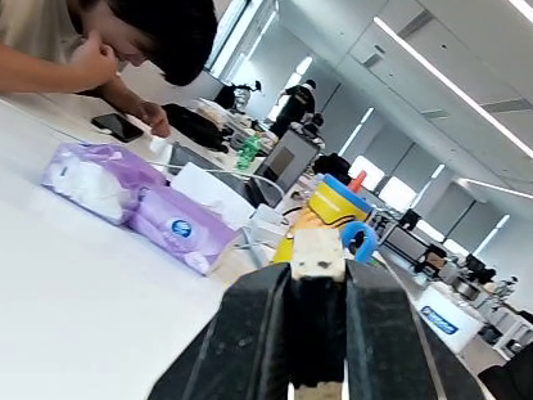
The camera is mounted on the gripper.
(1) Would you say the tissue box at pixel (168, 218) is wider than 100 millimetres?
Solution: no
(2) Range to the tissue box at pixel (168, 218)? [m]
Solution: The camera is separated from the tissue box at pixel (168, 218) by 0.492 metres.
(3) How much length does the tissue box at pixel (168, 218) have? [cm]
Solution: In the real world, the longest dimension of the tissue box at pixel (168, 218) is about 12.1 centimetres.
